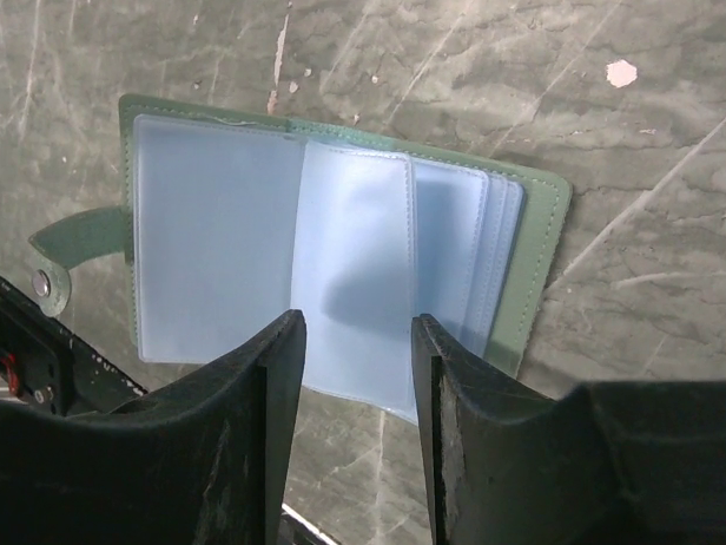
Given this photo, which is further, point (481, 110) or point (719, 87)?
point (481, 110)

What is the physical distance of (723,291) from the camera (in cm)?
12.0

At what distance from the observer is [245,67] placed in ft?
0.608

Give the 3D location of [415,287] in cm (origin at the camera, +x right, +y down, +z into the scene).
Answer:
(1.8, 0.5, 15.6)

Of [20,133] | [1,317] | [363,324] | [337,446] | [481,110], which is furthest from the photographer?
[1,317]

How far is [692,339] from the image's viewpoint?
0.126 meters

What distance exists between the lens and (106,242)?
0.175 m

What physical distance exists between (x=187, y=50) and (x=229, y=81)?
0.091 feet

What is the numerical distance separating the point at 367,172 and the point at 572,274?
0.236ft

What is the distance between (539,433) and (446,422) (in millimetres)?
32

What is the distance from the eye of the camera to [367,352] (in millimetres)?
170

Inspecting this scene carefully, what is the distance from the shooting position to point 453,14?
139 millimetres

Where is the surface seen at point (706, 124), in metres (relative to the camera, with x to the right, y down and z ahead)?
(0.087, -0.037, 0.113)

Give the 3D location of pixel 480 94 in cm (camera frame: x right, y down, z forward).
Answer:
(3.6, -5.5, 14.1)

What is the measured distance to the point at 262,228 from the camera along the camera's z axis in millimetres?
168

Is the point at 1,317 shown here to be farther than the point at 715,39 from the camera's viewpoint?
Yes

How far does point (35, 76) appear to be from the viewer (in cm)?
26.6

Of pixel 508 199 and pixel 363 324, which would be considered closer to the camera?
pixel 508 199

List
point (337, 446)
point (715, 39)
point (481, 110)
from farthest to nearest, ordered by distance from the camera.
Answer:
1. point (337, 446)
2. point (481, 110)
3. point (715, 39)

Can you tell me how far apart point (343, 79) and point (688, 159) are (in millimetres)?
110

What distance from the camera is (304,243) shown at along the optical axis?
0.171 metres

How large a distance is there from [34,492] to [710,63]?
5.90 inches

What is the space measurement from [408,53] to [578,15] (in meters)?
0.051
